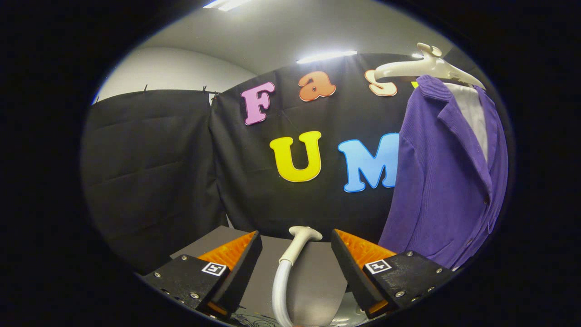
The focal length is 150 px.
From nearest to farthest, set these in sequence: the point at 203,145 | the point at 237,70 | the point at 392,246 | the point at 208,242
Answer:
the point at 392,246 < the point at 208,242 < the point at 203,145 < the point at 237,70

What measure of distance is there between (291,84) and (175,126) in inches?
32.68

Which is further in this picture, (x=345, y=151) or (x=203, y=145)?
(x=203, y=145)

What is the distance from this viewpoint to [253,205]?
3.059 ft

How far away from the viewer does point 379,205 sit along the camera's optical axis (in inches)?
26.84

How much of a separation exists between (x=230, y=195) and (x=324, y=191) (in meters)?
0.64

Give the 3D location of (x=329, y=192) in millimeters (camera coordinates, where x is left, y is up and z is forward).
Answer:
(-191, -143, 789)

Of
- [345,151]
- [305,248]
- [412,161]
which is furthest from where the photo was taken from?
[345,151]

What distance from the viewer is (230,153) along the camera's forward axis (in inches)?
36.72

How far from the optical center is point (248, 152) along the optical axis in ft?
3.00

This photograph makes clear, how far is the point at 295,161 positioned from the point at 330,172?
0.21m

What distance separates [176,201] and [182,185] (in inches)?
4.94

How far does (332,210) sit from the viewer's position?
0.78 metres

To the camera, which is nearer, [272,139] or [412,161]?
[412,161]

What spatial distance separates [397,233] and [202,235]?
109.7 cm

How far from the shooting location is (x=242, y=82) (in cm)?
90.3

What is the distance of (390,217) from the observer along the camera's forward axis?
23.9 centimetres

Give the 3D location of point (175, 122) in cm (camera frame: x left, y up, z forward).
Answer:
(79.3, 36.0, 70.5)

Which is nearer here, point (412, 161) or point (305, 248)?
point (412, 161)

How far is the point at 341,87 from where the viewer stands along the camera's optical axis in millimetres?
703

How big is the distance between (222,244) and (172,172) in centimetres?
65.0

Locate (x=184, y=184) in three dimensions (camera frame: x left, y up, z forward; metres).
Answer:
(0.708, -0.108, 0.762)

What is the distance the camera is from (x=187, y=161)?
2.607 ft
